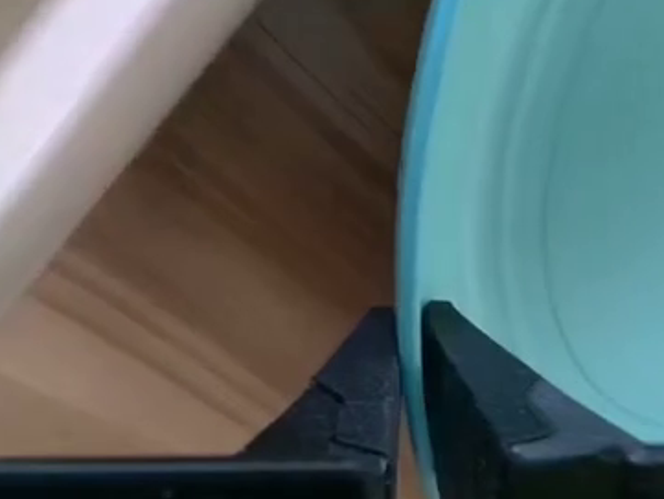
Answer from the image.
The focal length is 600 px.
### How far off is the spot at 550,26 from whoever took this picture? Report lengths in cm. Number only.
10.2

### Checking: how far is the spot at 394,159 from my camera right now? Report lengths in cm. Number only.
11.3

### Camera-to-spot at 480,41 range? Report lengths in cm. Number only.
9.8

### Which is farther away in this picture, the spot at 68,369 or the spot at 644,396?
spot at 644,396

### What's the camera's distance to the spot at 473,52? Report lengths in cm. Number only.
9.8

